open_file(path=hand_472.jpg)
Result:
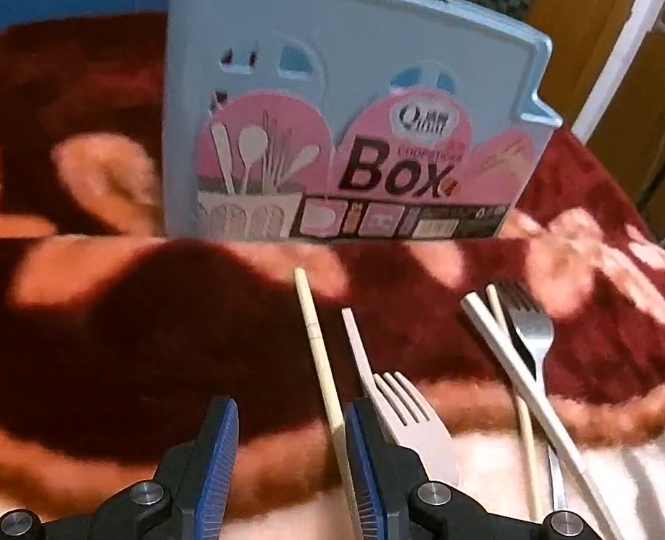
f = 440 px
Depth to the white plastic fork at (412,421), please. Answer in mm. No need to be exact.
About 140 mm from the camera.
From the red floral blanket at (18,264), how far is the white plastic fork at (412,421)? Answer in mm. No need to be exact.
Approximately 162 mm.
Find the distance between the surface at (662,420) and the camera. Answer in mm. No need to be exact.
Approximately 176 mm.
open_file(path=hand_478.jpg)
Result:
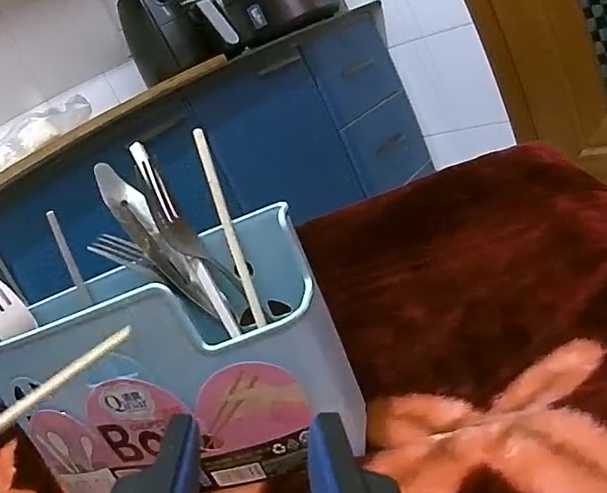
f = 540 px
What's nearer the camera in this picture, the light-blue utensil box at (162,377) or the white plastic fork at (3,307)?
The nearer one is the light-blue utensil box.
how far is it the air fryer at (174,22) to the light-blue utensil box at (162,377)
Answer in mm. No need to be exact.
Around 1174 mm, point to point.
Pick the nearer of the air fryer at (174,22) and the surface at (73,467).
The surface at (73,467) is in front.
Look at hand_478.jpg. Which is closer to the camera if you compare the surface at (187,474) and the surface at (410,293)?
The surface at (187,474) sits closer.
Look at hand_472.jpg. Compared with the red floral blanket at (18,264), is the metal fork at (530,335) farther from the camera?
yes
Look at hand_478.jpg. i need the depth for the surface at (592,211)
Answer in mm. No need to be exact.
The camera is 316 mm from the surface at (592,211).
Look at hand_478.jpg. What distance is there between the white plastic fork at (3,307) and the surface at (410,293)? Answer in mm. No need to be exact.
It comes to 255 mm.
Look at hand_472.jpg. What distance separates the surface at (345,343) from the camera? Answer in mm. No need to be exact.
Approximately 161 mm.
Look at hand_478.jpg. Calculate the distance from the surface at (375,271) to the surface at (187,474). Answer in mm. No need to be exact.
~308 mm
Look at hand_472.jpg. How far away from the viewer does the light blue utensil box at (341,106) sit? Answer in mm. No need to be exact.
Its depth is about 154 mm.
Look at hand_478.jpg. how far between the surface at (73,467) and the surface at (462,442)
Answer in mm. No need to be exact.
210 mm
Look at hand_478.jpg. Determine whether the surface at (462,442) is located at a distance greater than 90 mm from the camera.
yes
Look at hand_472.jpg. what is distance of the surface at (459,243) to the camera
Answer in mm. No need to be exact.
Roughly 222 mm from the viewpoint.
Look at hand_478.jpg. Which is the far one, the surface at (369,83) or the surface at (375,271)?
I'd go with the surface at (369,83).
